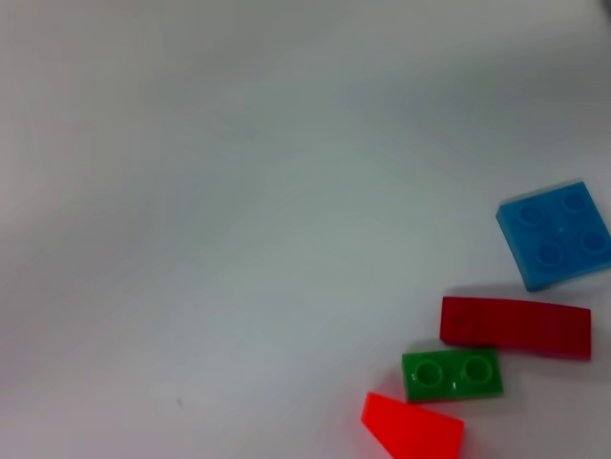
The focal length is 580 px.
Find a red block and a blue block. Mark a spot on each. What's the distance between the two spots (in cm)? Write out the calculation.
Red block: pixel (552, 330), depth ≈ 19.6 cm
Blue block: pixel (555, 229), depth ≈ 20.9 cm
Gap across the image ≈ 3.4 cm
Depth gap = 20.9 − 19.6 = 1.3 cm
Distance = √(gap across the image² + depth gap²) = √(3.4² + 1.3²) = 3.6 cm
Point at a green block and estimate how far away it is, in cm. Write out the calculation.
Position in the image: (456, 373)
Edge pixels: (404, 377), (498, 371)
Size in the image = √((498 − 404)² + (377 − 371)²) = 94 px
Physical size ≈ 3.1 cm
Depth = focal length × physical size / size in the image = 580 × 3.1 / 94 = 19.1 cm
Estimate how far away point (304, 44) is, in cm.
26.6
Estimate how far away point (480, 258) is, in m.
0.220
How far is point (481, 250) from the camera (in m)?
0.221
